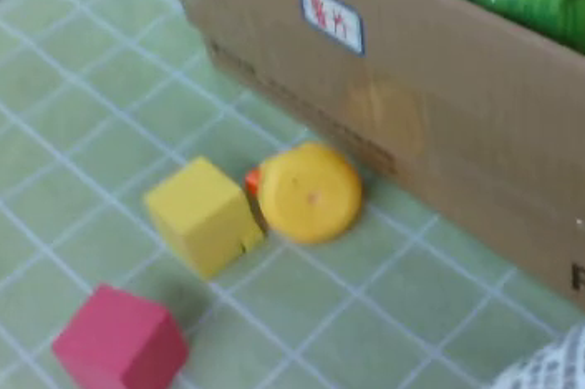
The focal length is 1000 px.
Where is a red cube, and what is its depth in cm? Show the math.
Pixel: (123, 350)
Endpoints: (74, 316), (172, 379)
Apparent size = sqrt((172 - 74)^2 + (379 - 316)^2) = 117 px
Physical size: about 4.9 cm
Distance from the camera = focal length * physical size / apparent size = 1000 * 4.9 / 117 = 41.9 cm
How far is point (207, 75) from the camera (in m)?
0.560
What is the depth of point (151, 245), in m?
0.485
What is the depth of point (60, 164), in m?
0.529
